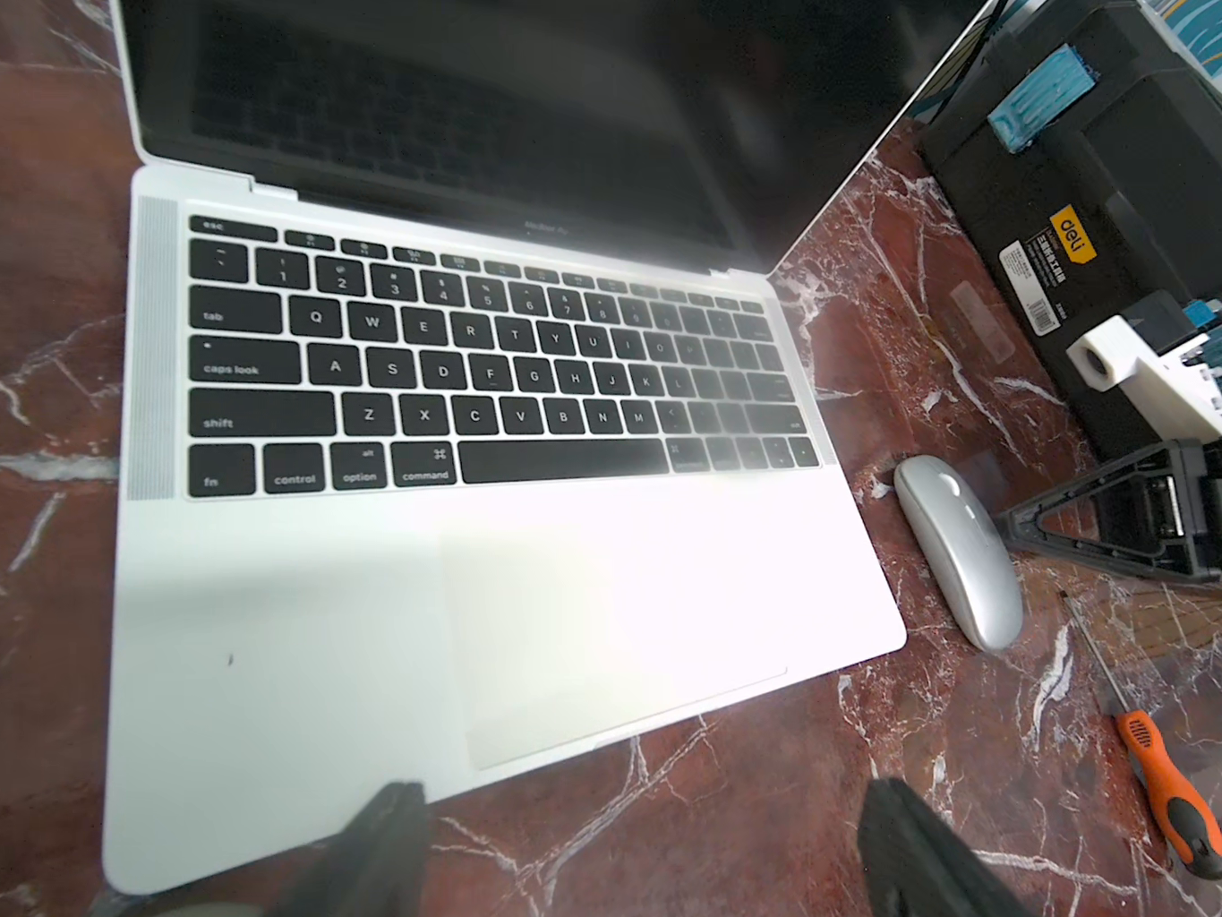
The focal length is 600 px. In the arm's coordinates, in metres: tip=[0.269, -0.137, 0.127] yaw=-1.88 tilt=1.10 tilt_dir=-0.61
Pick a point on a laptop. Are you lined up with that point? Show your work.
Laptop: at (490, 527)
Where the gripper would land, going straight down: (445, 827)
Error right in the image ~ -0.001 m
Error up in the image ~ 0.089 m
Image right, in the arm's axes = (cos(yaw), sin(yaw)) = (cos(-1.88), sin(-1.88)) = (-0.304, -0.953)
Image up, in the arm's axes = (-sin(yaw), cos(yaw)) = (0.953, -0.304)
Move = error right * image right + error up * image up = -0.001 * (-0.304, -0.953) + 0.089 * (0.953, -0.304) = (0.085, -0.026) m
New position = tip + move = (0.269, -0.137) + (0.085, -0.026) = (0.354, -0.163) m
Distance to move = sqrt(0.085**2 + (-0.026)**2) = 0.089 m
Lined up (within 0.02 m)? 0.089 >= 0.02, so no
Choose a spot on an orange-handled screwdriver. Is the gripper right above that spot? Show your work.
Orange-handled screwdriver: at (1175, 803)
Where the gripper would land, going straight down: (445, 827)
Error right in the image ~ 0.411 m
Error up in the image ~ 0.017 m
Image right, in the arm's axes = (cos(yaw), sin(yaw)) = (cos(-1.88), sin(-1.88)) = (-0.304, -0.953)
Image up, in the arm's axes = (-sin(yaw), cos(yaw)) = (0.953, -0.304)
Move = error right * image right + error up * image up = 0.411 * (-0.304, -0.953) + 0.017 * (0.953, -0.304) = (-0.109, -0.397) m
New position = tip + move = (0.269, -0.137) + (-0.109, -0.397) = (0.160, -0.534) m
Distance to move = sqrt((-0.109)**2 + (-0.397)**2) = 0.412 m
Lined up (within 0.02 m)? 0.412 >= 0.02, so no
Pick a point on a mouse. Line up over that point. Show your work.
Mouse: at (961, 542)
Where the gripper would land, going straight down: (445, 827)
Error right in the image ~ 0.263 m
Error up in the image ~ 0.136 m
Image right, in the arm's axes = (cos(yaw), sin(yaw)) = (cos(-1.88), sin(-1.88)) = (-0.304, -0.953)
Image up, in the arm's axes = (-sin(yaw), cos(yaw)) = (0.953, -0.304)
Move = error right * image right + error up * image up = 0.263 * (-0.304, -0.953) + 0.136 * (0.953, -0.304) = (0.050, -0.292) m
New position = tip + move = (0.269, -0.137) + (0.050, -0.292) = (0.319, -0.429) m
Distance to move = sqrt(0.050**2 + (-0.292)**2) = 0.296 m
Lined up before moving (within 0.02 m)? 0.296 >= 0.02, so no
